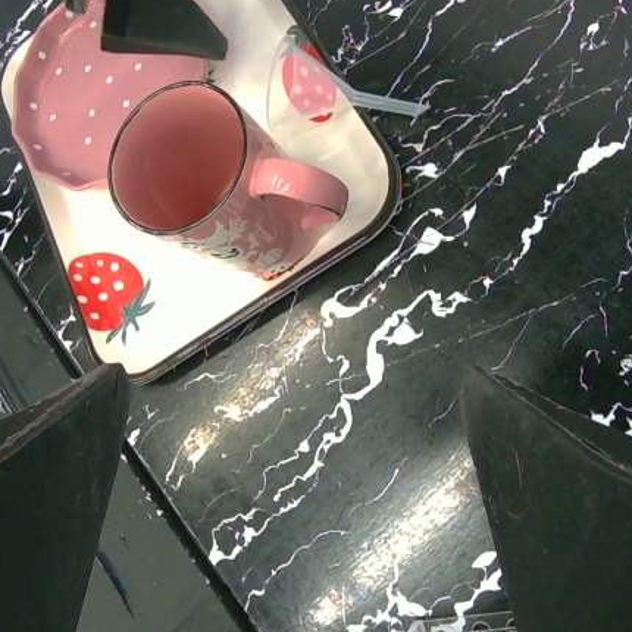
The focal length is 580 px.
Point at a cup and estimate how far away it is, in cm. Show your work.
Position in the image: (200, 178)
Edge pixels: (128, 119), (305, 255)
Span in the image = √((305 - 128)² + (255 - 119)²) = 223 px
Actual span ≈ 13.7 cm
Depth = focal length × actual span / span in the image = 580 × 13.7 / 223 = 35.6 cm
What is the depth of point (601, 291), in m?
0.327
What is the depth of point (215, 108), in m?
0.312
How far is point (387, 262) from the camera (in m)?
0.378
